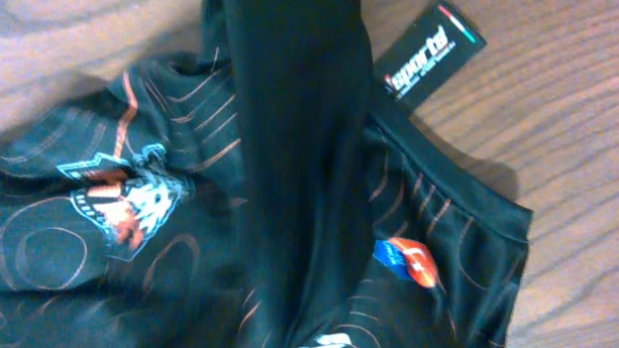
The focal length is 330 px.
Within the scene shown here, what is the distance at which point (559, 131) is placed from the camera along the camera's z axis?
6.08 inches

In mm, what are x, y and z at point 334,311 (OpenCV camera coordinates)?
(12, 64, 154)

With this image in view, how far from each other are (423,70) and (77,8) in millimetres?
175

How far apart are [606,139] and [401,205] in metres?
0.101

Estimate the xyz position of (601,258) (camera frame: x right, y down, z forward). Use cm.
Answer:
(14.9, 4.3, 16.6)

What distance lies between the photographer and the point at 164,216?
0.534 feet

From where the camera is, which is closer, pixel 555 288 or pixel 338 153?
pixel 338 153

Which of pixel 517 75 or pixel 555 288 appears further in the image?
pixel 555 288

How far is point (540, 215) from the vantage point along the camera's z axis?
0.164 m

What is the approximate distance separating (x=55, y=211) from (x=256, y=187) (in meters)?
0.105

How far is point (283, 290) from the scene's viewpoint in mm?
150

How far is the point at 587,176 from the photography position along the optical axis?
0.158 meters

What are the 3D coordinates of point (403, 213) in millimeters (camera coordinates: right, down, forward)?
(45, 19, 156)

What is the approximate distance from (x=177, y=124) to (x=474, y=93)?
14.3 centimetres

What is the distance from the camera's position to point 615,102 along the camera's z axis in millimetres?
149

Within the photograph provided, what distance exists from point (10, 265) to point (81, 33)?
12.3cm

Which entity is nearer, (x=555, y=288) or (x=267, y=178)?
(x=267, y=178)

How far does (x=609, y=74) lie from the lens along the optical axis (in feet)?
0.482

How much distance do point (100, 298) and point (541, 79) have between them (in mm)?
242

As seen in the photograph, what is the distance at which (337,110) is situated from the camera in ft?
0.485

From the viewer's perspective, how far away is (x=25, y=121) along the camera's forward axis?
180 millimetres
